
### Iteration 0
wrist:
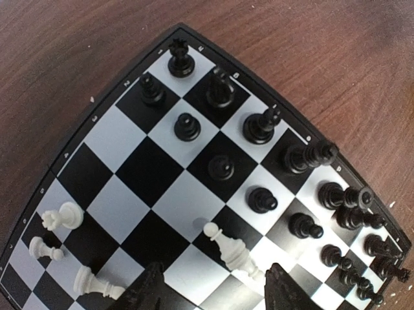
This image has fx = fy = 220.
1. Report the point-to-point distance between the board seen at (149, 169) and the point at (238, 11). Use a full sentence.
In the real scene, the board seen at (149, 169) and the point at (238, 11) are separated by 15.4 cm, point to point.
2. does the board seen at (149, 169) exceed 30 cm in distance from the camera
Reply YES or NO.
NO

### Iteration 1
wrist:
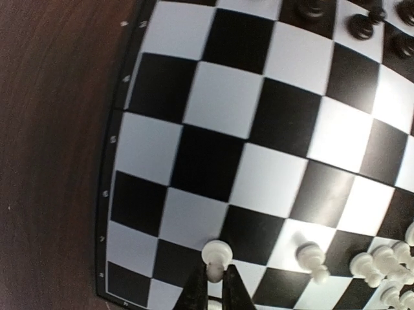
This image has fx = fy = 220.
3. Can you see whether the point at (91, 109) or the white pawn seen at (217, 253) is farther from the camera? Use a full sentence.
Comparing the white pawn seen at (217, 253) and the point at (91, 109), the more distant object is the point at (91, 109).
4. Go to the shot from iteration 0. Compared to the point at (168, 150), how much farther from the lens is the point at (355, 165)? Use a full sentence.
Along the optical axis, the point at (355, 165) lies beyond the point at (168, 150) by 2.5 cm.
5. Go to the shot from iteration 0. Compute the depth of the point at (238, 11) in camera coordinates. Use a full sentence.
The distance between the lens and the point at (238, 11) is 16.0 cm.

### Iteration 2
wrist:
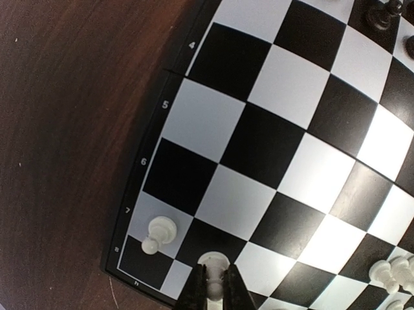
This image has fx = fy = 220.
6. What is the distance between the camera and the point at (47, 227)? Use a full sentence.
The z-distance from the camera to the point at (47, 227) is 15.4 cm.
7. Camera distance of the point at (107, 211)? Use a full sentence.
The point at (107, 211) is at a depth of 13.9 cm.
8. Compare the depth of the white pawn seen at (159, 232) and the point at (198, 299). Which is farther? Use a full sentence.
Comparing the point at (198, 299) and the white pawn seen at (159, 232), the more distant object is the white pawn seen at (159, 232).
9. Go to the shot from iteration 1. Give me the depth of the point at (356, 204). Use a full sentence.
From the lens, the point at (356, 204) is about 10.1 cm away.
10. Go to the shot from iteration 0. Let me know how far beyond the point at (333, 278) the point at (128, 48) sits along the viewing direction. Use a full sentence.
Subtracting the depth of the point at (333, 278) from that of the point at (128, 48) gives 2.4 cm.
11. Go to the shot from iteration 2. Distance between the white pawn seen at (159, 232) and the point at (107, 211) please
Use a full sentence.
The 3D distance between the white pawn seen at (159, 232) and the point at (107, 211) comes to 5.6 cm.
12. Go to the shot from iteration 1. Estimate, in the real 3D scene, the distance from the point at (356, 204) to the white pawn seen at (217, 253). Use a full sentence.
The distance from the point at (356, 204) to the white pawn seen at (217, 253) is 8.0 cm.
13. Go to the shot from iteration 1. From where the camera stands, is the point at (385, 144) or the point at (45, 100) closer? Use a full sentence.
In the depth comparison of the point at (385, 144) and the point at (45, 100), the closer one is the point at (385, 144).
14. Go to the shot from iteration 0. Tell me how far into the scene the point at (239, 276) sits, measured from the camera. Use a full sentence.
The scene depth at the point at (239, 276) is 12.3 cm.
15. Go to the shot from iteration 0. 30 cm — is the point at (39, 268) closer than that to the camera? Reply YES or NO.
YES
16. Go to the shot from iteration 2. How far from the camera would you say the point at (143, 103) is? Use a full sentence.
The point at (143, 103) lies at roughly 12.2 cm from the camera.
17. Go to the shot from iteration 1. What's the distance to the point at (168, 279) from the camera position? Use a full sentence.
Relative to the camera, the point at (168, 279) sits at a depth of 11.9 cm.
